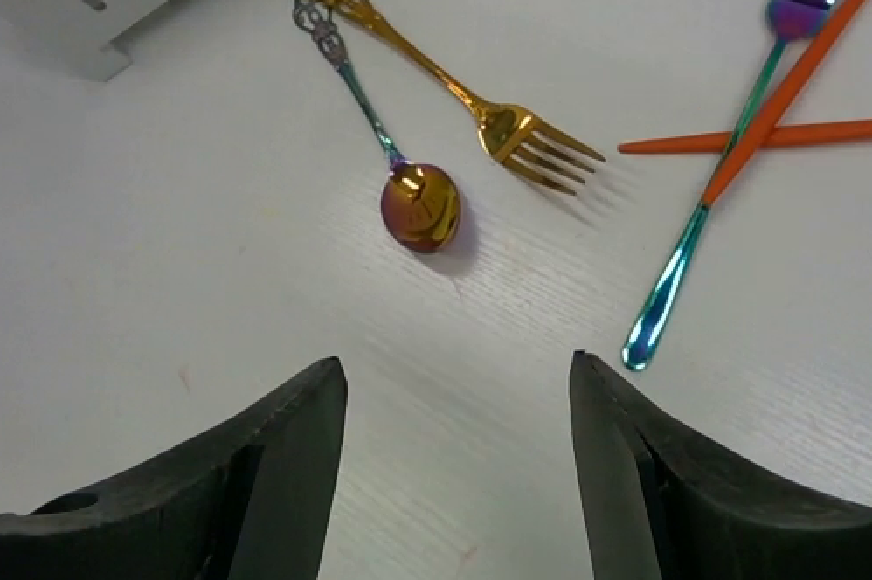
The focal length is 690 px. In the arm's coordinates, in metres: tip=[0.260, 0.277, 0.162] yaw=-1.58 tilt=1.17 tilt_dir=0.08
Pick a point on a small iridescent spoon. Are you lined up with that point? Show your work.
Small iridescent spoon: at (420, 207)
Going straight down, the gripper lands at: (542, 423)
Offset right in the image ≈ -0.044 m
Offset up in the image ≈ 0.088 m
Image right, in the arm's axes = (cos(yaw), sin(yaw)) = (cos(-1.58), sin(-1.58)) = (-0.009, -1.000)
Image up, in the arm's axes = (-sin(yaw), cos(yaw)) = (1.000, -0.009)
Move = offset right * image right + offset up * image up = -0.044 * (-0.009, -1.000) + 0.088 * (1.000, -0.009) = (0.088, 0.043) m
New position = tip + move = (0.260, 0.277) + (0.088, 0.043) = (0.348, 0.320) m
Distance to move = sqrt(0.088^2 + 0.043^2) = 0.098 m
Lined up (within 0.02 m)? 0.098 >= 0.02, so no
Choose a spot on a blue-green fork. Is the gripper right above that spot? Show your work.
Blue-green fork: at (664, 292)
Going straight down, the gripper lands at: (542, 423)
Offset right in the image ≈ 0.052 m
Offset up in the image ≈ 0.049 m
Image right, in the arm's axes = (cos(yaw), sin(yaw)) = (cos(-1.58), sin(-1.58)) = (-0.009, -1.000)
Image up, in the arm's axes = (-sin(yaw), cos(yaw)) = (1.000, -0.009)
Move = offset right * image right + offset up * image up = 0.052 * (-0.009, -1.000) + 0.049 * (1.000, -0.009) = (0.049, -0.052) m
New position = tip + move = (0.260, 0.277) + (0.049, -0.052) = (0.309, 0.225) m
Distance to move = sqrt(0.049^2 + (-0.052)^2) = 0.071 m
Lined up (within 0.02 m)? 0.071 >= 0.02, so no
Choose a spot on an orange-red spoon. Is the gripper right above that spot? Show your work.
Orange-red spoon: at (862, 130)
Going straight down, the gripper lands at: (542, 423)
Offset right in the image ≈ 0.132 m
Offset up in the image ≈ 0.108 m
Image right, in the arm's axes = (cos(yaw), sin(yaw)) = (cos(-1.58), sin(-1.58)) = (-0.009, -1.000)
Image up, in the arm's axes = (-sin(yaw), cos(yaw)) = (1.000, -0.009)
Move = offset right * image right + offset up * image up = 0.132 * (-0.009, -1.000) + 0.108 * (1.000, -0.009) = (0.107, -0.133) m
New position = tip + move = (0.260, 0.277) + (0.107, -0.133) = (0.367, 0.144) m
Distance to move = sqrt(0.107^2 + (-0.133)^2) = 0.171 m
Lined up (within 0.02 m)? 0.171 >= 0.02, so no
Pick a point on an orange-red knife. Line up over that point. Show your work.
Orange-red knife: at (844, 7)
Going straight down, the gripper lands at: (542, 423)
Offset right in the image ≈ 0.134 m
Offset up in the image ≈ 0.163 m
Image right, in the arm's axes = (cos(yaw), sin(yaw)) = (cos(-1.58), sin(-1.58)) = (-0.009, -1.000)
Image up, in the arm's axes = (-sin(yaw), cos(yaw)) = (1.000, -0.009)
Move = offset right * image right + offset up * image up = 0.134 * (-0.009, -1.000) + 0.163 * (1.000, -0.009) = (0.162, -0.135) m
New position = tip + move = (0.260, 0.277) + (0.162, -0.135) = (0.422, 0.142) m
Distance to move = sqrt(0.162^2 + (-0.135)^2) = 0.211 m
Lined up before moving (within 0.02 m)? 0.211 >= 0.02, so no
